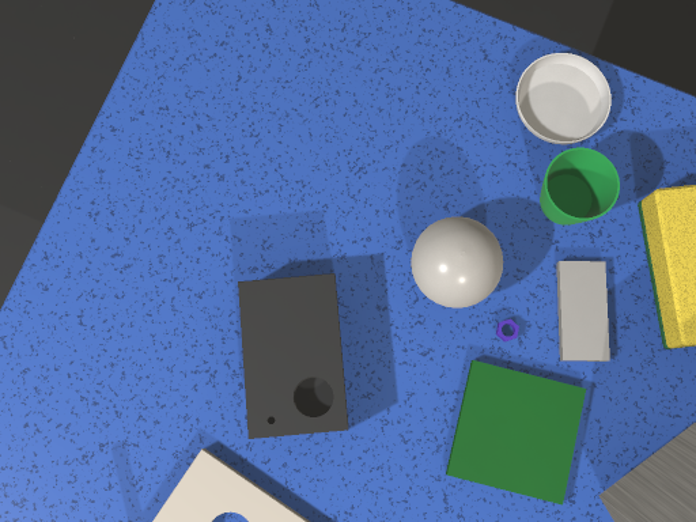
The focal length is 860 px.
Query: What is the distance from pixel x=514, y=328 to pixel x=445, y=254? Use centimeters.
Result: 8.0 centimetres
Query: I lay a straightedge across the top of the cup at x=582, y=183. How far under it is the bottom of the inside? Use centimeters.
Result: 3.7 centimetres
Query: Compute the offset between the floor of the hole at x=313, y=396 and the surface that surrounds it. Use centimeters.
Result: 1.3 centimetres
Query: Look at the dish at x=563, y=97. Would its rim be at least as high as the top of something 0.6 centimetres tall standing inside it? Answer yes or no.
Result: yes
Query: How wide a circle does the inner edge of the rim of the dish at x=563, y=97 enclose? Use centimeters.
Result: 6.1 centimetres
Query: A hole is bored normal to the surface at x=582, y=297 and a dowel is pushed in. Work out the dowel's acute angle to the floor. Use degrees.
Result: 90°
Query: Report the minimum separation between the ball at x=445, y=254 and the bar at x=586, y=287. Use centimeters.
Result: 4.4 centimetres
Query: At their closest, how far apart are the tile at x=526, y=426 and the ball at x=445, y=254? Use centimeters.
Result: 3.5 centimetres
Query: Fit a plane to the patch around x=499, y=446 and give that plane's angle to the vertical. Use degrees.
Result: 90°
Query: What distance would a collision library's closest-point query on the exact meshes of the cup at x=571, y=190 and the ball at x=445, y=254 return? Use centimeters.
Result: 3.9 centimetres
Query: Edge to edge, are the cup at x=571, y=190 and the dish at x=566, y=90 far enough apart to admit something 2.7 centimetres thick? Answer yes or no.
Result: no
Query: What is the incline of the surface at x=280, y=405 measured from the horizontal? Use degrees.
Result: 0°
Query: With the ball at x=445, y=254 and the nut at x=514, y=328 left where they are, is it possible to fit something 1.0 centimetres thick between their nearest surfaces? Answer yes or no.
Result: yes
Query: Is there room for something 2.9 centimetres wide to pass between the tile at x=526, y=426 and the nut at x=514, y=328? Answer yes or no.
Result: no
